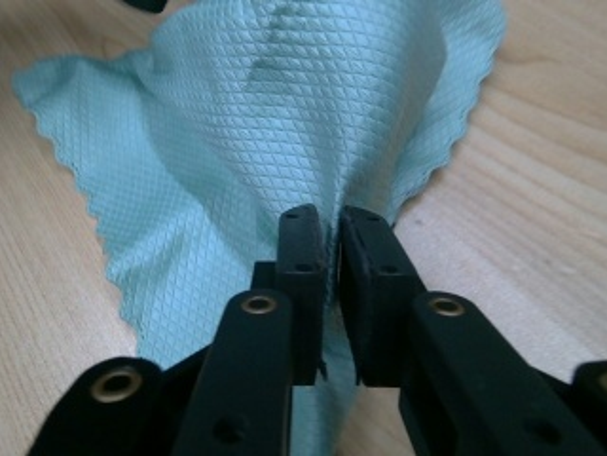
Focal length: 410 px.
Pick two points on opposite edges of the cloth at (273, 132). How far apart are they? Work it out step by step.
Actual size: about 17.4 cm
Opposite edges: (97, 216), (504, 24)
Size in pixels = sqrt((504 - 97)^2 + (216 - 24)^2) = 450 px
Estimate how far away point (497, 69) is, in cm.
16.2
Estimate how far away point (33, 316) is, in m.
0.141
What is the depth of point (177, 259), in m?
0.132
